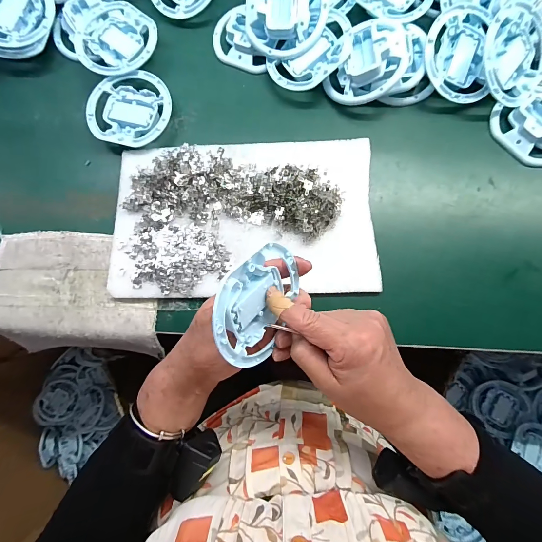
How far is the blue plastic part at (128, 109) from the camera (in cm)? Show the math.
Opposite edges: (85, 108), (172, 108)
Actual size ≈ 11.1 cm
Size in pixels = 172 − 85 = 87 px
Focal length ≈ 310 px
Distance from the camera = focal length × actual size / size in pixels = 310 × 11.1 / 87 = 39.6 cm
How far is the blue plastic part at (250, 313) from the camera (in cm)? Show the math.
Opposite edges: (282, 245), (229, 364)
Actual size ≈ 11.1 cm
Size in pixels = √((282 − 229)² + (364 − 245)²) = 130 px
Distance from the camera = focal length × actual size / size in pixels = 310 × 11.1 / 130 = 26.5 cm
